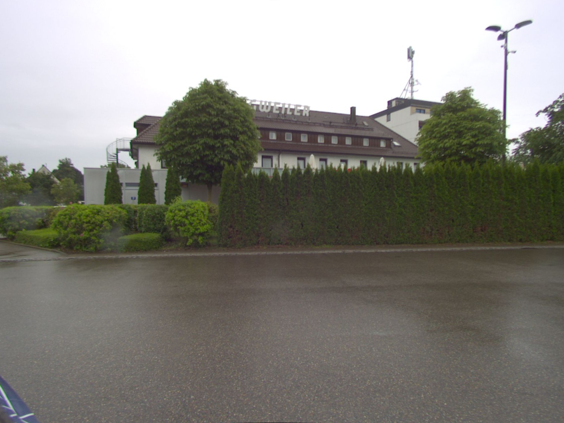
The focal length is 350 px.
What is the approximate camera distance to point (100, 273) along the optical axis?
39.7ft

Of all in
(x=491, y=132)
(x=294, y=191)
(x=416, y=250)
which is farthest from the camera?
(x=491, y=132)

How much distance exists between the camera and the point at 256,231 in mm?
12740

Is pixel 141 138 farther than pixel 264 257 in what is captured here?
Yes

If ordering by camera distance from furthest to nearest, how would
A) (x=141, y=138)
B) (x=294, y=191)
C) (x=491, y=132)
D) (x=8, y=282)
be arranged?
1. (x=141, y=138)
2. (x=491, y=132)
3. (x=294, y=191)
4. (x=8, y=282)

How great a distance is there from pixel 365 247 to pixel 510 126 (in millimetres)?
9029

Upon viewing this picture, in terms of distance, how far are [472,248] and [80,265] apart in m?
13.6

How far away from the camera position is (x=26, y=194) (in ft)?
67.3

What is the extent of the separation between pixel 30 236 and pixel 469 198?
17.2 m

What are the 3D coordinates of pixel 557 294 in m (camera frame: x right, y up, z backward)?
(10.40, -3.05, -13.47)

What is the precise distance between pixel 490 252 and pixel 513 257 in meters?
0.89

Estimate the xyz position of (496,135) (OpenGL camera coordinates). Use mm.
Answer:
(8947, 3093, -14799)

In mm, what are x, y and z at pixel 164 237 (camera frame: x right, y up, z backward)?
(-4709, -986, -13956)

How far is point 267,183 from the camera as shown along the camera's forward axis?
1280cm

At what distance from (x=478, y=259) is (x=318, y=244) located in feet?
19.9

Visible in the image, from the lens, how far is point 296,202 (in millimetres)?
12807

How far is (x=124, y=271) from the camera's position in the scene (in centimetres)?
1215

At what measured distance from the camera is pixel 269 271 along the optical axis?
41.5 ft

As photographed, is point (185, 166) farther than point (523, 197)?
Yes

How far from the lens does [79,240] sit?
12146 mm

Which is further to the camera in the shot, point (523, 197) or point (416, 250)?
point (523, 197)

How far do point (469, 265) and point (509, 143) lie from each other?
5.67 metres

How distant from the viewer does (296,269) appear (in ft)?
41.9
